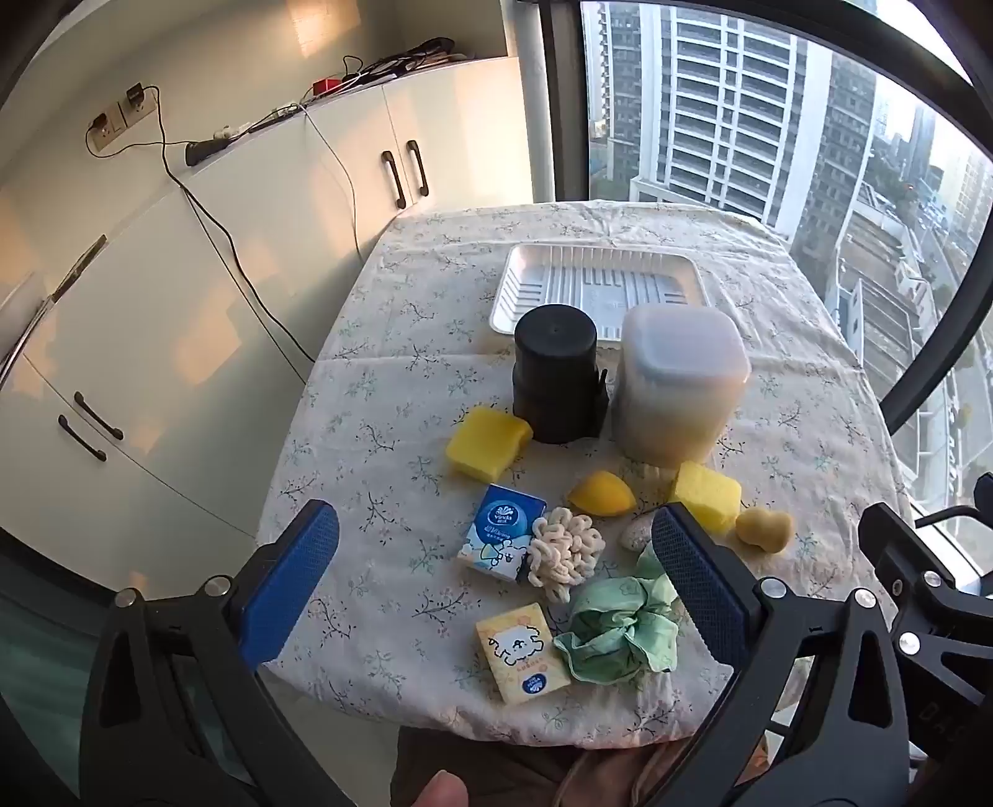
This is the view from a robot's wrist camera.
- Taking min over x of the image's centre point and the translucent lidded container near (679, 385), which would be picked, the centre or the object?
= the centre
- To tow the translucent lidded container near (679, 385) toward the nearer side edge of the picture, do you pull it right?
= yes
